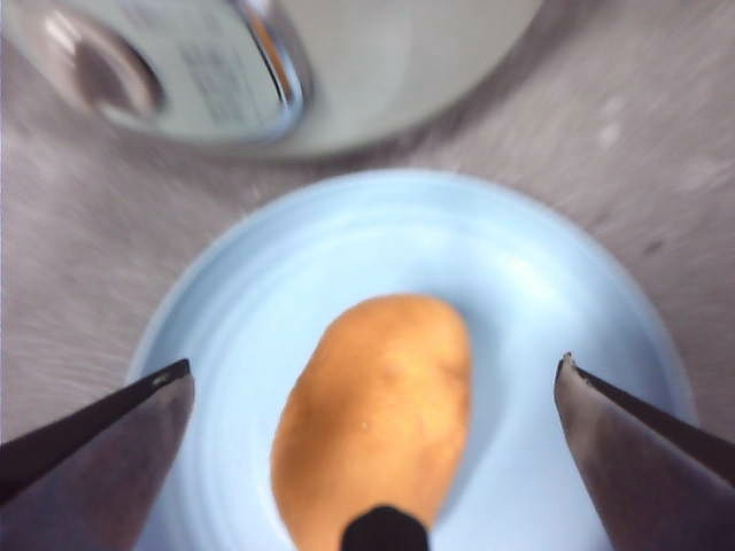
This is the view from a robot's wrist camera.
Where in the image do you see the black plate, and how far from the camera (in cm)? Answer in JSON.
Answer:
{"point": null, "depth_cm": null}
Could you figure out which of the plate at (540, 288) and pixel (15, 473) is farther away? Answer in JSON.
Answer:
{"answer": "plate at (540, 288)"}
